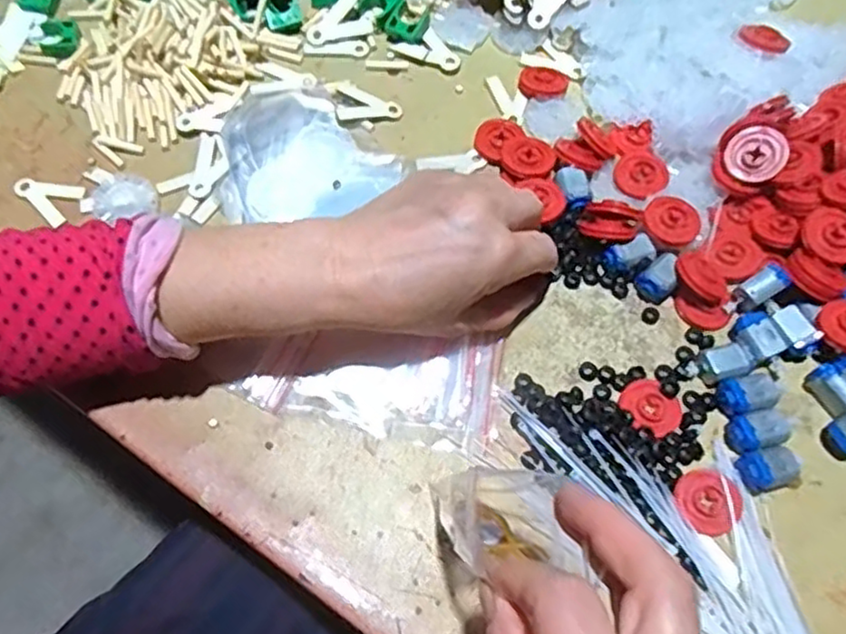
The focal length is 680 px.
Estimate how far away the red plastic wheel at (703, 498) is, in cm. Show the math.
Edges: (673, 500), (743, 500)
Physical size: about 3.6 cm
Size in pixels = 743 - 673 = 70 px
Depth = focal length * physical size / size in pixels = 680 * 3.6 / 70 = 35.0 cm
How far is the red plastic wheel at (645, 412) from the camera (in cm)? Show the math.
Edges: (626, 385), (675, 430)
Physical size: about 3.6 cm
Size in pixels = sqrt((675 - 626)^2 + (430 - 385)^2) = 67 px
Depth = focal length * physical size / size in pixels = 680 * 3.6 / 67 = 36.5 cm
